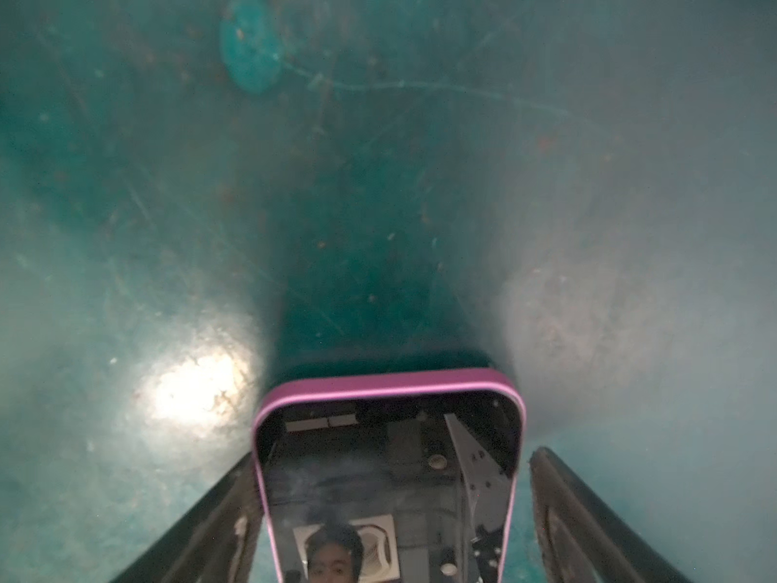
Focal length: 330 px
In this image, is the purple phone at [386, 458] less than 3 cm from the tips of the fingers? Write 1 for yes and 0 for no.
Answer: 1
